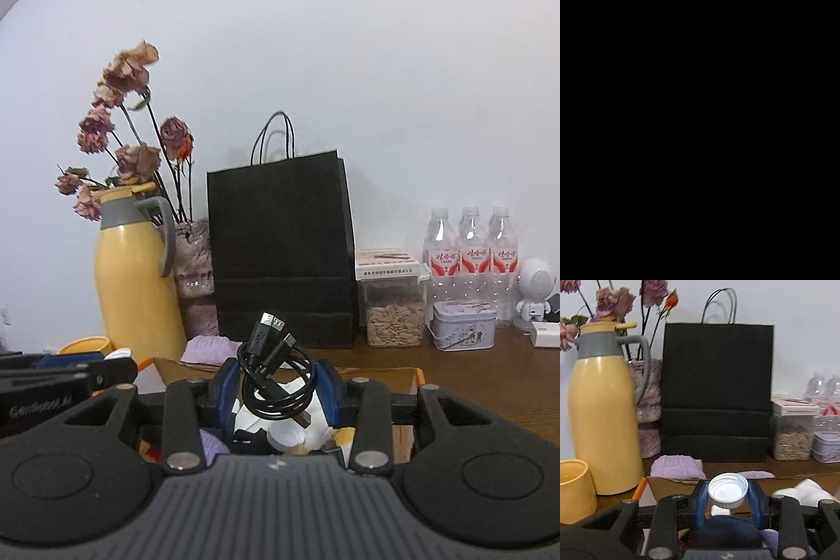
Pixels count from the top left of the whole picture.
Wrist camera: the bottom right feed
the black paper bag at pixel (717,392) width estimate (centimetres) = 25.4
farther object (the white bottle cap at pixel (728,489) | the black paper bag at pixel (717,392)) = black paper bag
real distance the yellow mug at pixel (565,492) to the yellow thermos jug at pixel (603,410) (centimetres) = 14.9
